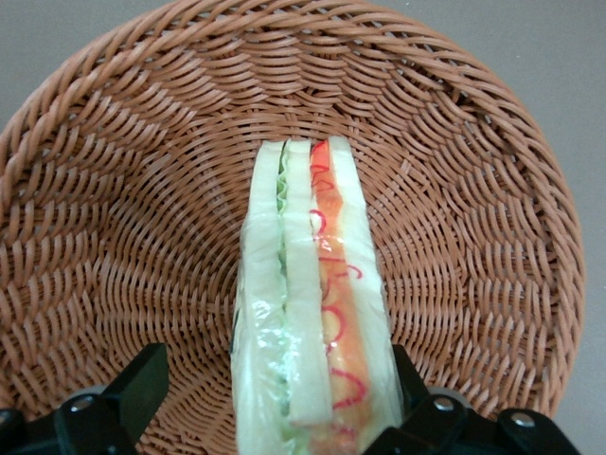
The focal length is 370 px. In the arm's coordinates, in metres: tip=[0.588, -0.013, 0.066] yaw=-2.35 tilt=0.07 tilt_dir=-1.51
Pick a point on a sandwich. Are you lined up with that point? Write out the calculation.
Sandwich: pixel (313, 312)
Spot straight below the gripper: (278, 350)
Offset right in the image ≈ 0.013 m
Offset up in the image ≈ 0.028 m
Image right, in the arm's axes = (cos(yaw), sin(yaw)) = (cos(-2.35), sin(-2.35)) = (-0.703, -0.711)
Image up, in the arm's axes = (-sin(yaw), cos(yaw)) = (0.711, -0.703)
Move = offset right · image right + offset up · image up = 0.013 · (-0.703, -0.711) + 0.028 · (0.711, -0.703) = (0.011, -0.029) m
Goal = tip + move = (0.588, -0.013) + (0.011, -0.029) = (0.599, -0.042) m
Length of the move = √(0.011² + (-0.029)²) = 0.031 m
Lined up (within 0.02 m)? 0.031 ≥ 0.02, so no
